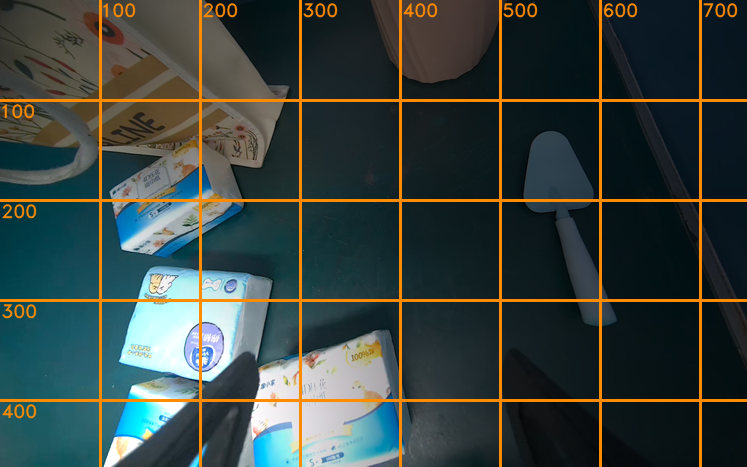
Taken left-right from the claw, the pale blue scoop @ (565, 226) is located 211 millimeters to the right.
